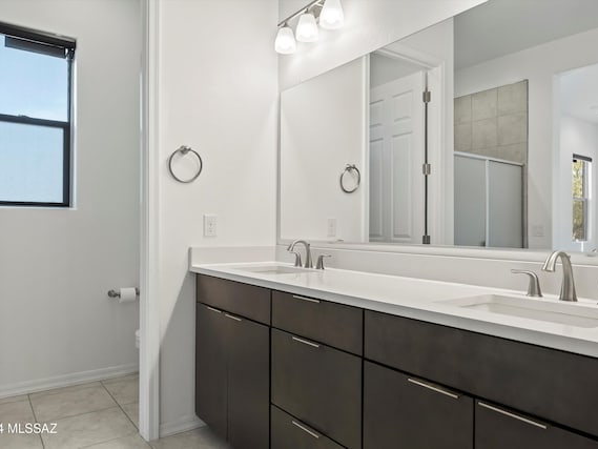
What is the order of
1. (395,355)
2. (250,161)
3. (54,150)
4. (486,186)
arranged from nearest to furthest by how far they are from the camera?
(395,355)
(486,186)
(250,161)
(54,150)

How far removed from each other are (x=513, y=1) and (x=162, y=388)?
2.23 meters

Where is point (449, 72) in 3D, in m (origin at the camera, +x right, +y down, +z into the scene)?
(0.59, -0.60, 1.84)

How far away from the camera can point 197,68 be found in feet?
7.90

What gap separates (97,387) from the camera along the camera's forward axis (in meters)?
2.98

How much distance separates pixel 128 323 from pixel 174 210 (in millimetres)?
1301

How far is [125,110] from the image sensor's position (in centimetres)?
322

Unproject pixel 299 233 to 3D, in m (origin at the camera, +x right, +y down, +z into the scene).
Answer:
(0.00, 0.05, 2.58)

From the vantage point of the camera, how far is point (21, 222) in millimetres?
2863

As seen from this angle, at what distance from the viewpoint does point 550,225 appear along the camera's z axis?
1.52 m

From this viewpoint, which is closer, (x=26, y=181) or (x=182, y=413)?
(x=182, y=413)

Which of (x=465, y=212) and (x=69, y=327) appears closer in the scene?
(x=465, y=212)

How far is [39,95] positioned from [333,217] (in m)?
2.13

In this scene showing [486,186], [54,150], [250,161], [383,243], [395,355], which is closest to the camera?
[395,355]

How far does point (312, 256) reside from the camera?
2.49 metres

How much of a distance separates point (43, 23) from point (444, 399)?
3152 millimetres

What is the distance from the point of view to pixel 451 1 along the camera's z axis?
182 centimetres

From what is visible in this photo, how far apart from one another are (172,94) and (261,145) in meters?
0.56

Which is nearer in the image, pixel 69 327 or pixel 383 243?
pixel 383 243

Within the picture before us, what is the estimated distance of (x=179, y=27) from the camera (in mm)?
2347

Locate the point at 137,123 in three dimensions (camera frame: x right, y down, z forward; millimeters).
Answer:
(-1124, -701, 3253)

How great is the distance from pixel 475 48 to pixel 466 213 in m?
0.62

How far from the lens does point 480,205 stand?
5.65 feet
